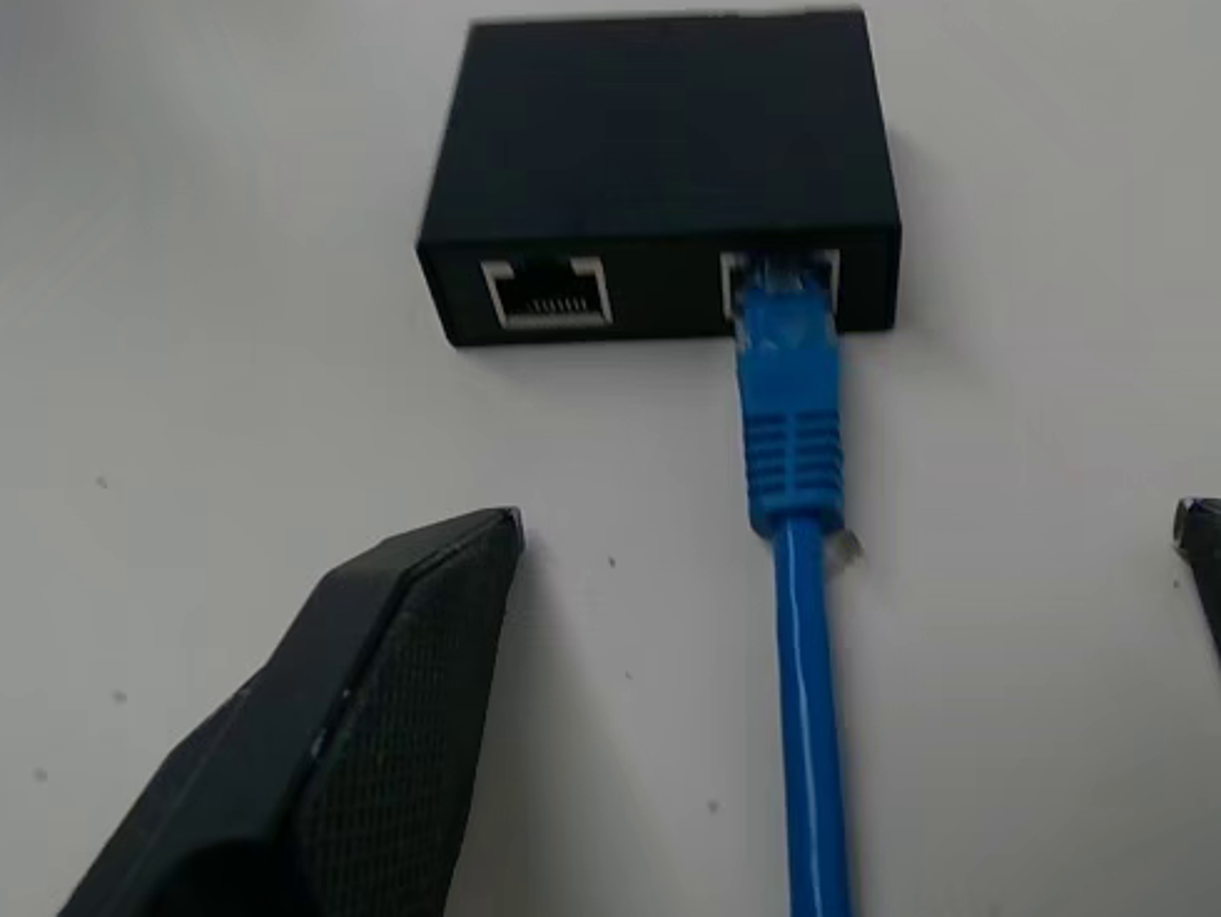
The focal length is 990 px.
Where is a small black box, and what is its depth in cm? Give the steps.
Location: (629, 155)
Edge pixels: (432, 186), (890, 168)
Apparent size = √((890 - 432)² + (186 - 168)²) = 458 px
Actual size ≈ 5.2 cm
Depth = focal length × actual size / apparent size = 990 × 5.2 / 458 = 11.2 cm
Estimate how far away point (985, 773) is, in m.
0.089
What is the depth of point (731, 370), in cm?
11.7
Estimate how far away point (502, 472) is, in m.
0.109
